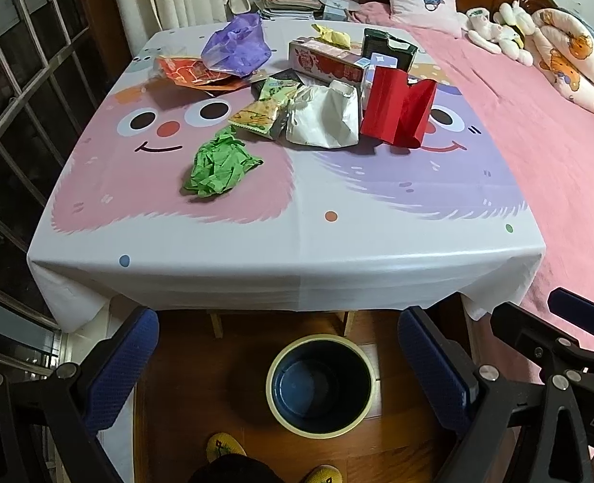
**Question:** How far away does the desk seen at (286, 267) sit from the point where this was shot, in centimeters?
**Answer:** The desk seen at (286, 267) sits about 26.7 cm away.

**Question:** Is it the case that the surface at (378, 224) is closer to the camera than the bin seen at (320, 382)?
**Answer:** yes

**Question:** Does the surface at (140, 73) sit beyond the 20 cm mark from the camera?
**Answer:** yes

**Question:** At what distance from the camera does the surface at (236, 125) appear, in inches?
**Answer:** Looks like 12.9 in.

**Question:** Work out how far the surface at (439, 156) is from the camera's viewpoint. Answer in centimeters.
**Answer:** The depth is 34.6 cm.

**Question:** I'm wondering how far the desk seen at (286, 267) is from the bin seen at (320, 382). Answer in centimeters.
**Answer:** Roughly 65.5 cm in a straight line.

